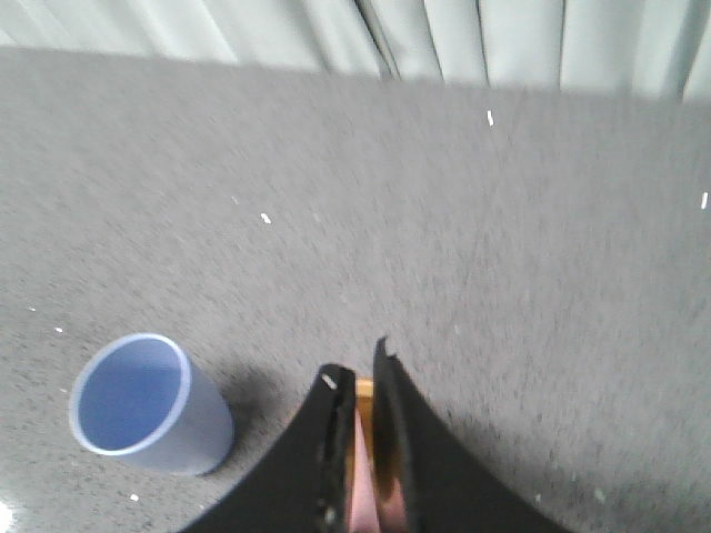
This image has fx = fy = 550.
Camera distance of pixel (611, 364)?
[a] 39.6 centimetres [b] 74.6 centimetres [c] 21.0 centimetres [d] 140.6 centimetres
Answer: a
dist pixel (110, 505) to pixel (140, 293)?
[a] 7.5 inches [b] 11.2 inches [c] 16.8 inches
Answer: a
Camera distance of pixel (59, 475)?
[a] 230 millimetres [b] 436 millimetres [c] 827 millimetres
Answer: b
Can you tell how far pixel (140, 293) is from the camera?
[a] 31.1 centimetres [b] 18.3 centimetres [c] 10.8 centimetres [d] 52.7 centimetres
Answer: d
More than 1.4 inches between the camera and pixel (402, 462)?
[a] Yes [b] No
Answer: a
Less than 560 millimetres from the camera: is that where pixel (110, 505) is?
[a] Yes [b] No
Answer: a
